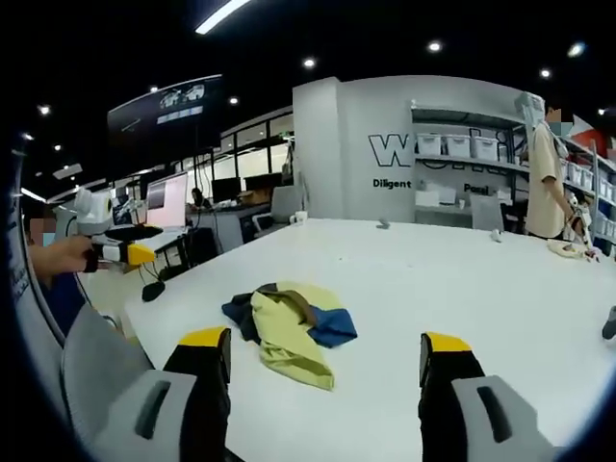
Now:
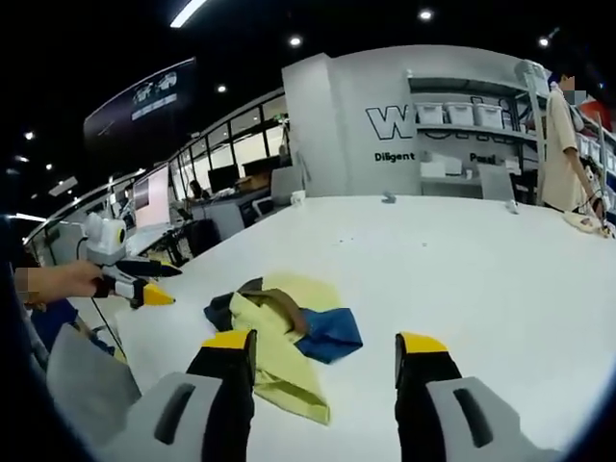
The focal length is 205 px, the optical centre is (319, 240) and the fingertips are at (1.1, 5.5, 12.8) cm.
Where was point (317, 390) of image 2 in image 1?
[325, 363]
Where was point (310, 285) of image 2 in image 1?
[316, 290]
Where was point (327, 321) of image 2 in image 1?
[329, 317]
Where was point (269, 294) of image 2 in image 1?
[286, 293]
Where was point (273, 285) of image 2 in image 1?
[288, 288]
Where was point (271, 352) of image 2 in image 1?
[288, 337]
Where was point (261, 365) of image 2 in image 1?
[280, 345]
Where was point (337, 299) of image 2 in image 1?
[337, 302]
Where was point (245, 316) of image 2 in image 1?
[266, 309]
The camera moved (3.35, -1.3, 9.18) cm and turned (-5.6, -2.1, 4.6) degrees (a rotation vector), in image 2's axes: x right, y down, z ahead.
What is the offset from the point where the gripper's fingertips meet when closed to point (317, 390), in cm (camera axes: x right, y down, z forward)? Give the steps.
Same point in image 1: (325, 363)
Lens distortion: too large to triangulate
Depth ≈ 17.7 cm
Right of the camera ≈ -0.2 cm
Down from the camera ≈ 16.1 cm
Offset = (right, down, depth) - fingertips = (-0.2, 16.1, 17.7) - (1.1, 5.5, 12.8) = (-1.3, 10.6, 4.9) cm
Would closing now pinch that exact spot? no
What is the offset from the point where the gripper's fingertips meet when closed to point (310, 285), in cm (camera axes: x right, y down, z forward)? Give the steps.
Same point in image 1: (316, 290)
Lens distortion: small
Without the rotation = (316, 290) rotated by (5.6, 2.1, -4.6) degrees = (327, 269)
Parallax in x = 327 - 310 = 17 px
Pixels from centre = 327 - 319 = 8 px
Depth = (focal length · move right - pixels from centre · move ahead) / parallax = (205 · 3.35 - 8 · 9.18) / 17 = (686.75 - 73.44) / 17 = 613.31 / 17 = 36.1 cm
Right of the camera = (x - centre x) · depth / focal length = (310 - 319) · 36.1 / 205 = -1.6 cm
Down from the camera = (y - centre y) · depth / focal length = (285 - 240) · 36.1 / 205 = 7.9 cm
Offset = (right, down, depth) - fingertips = (-1.6, 7.9, 36.1) - (1.1, 5.5, 12.8) = (-2.7, 2.4, 23.3) cm
Would closing now pinch that exact spot? no
